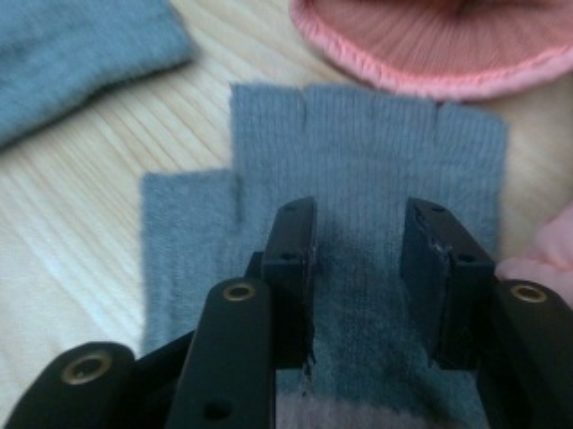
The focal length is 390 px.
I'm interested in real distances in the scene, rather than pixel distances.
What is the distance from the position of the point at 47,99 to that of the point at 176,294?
3.44 inches

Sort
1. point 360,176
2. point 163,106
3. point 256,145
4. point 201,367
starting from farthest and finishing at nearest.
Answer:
point 163,106 > point 256,145 > point 360,176 > point 201,367

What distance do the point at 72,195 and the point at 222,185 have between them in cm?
5.6

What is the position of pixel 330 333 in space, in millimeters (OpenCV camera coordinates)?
(11, 29, 93)

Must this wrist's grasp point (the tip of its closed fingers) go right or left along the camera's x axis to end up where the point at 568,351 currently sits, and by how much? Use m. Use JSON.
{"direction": "right", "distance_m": 0.019}

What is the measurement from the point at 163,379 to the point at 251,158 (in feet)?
0.26

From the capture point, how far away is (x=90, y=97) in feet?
0.51

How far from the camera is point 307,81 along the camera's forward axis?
14.9 centimetres

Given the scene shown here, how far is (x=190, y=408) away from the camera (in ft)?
0.15

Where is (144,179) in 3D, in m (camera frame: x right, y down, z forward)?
(-0.048, -0.012, 0.138)

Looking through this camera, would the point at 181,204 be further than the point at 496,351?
Yes

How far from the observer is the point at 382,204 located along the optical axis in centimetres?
10.4

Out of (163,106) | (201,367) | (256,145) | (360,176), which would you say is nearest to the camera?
(201,367)

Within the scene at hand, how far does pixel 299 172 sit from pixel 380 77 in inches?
1.97

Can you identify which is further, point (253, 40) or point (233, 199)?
point (253, 40)

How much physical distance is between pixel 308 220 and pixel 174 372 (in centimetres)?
3.9

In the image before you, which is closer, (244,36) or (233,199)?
(233,199)

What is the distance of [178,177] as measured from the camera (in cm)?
13.6

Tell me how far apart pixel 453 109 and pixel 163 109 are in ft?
0.34

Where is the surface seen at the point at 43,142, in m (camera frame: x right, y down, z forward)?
(-0.088, -0.027, 0.150)

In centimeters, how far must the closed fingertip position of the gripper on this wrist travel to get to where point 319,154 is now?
2.6

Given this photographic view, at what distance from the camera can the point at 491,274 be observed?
66 mm

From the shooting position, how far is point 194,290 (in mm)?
107

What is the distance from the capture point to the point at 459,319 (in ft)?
0.22

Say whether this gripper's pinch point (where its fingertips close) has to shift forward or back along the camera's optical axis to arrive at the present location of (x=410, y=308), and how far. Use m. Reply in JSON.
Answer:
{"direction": "back", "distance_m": 0.021}

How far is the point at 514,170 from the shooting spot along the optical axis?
0.12 m

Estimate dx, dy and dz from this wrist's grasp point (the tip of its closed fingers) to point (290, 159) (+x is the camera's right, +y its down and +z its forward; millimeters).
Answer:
(-17, -23, 8)
